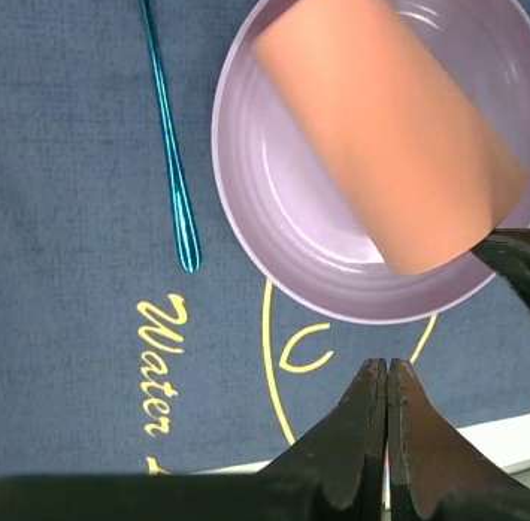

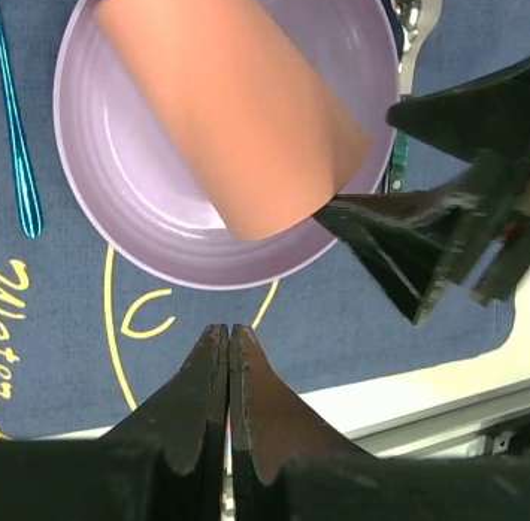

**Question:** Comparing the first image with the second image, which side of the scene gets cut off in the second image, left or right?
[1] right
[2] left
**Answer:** 2

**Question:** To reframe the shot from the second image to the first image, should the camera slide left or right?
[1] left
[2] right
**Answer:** 1

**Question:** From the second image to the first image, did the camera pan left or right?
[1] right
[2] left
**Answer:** 2

